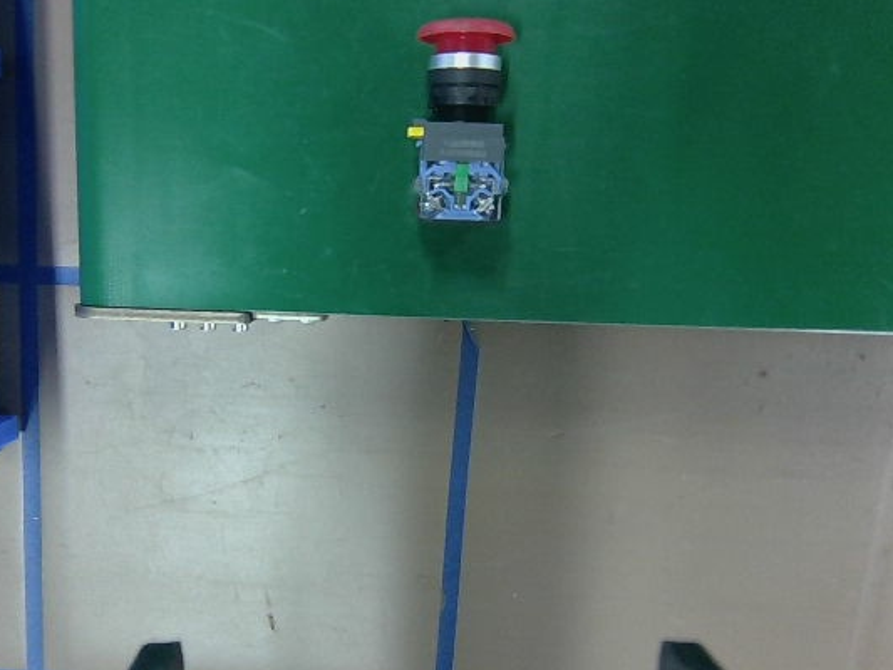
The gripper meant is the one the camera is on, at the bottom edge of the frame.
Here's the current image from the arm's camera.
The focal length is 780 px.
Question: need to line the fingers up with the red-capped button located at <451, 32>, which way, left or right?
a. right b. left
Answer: a

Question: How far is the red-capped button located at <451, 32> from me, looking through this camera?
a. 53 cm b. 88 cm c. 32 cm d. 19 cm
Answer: c

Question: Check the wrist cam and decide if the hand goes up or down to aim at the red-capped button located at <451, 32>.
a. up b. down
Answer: a

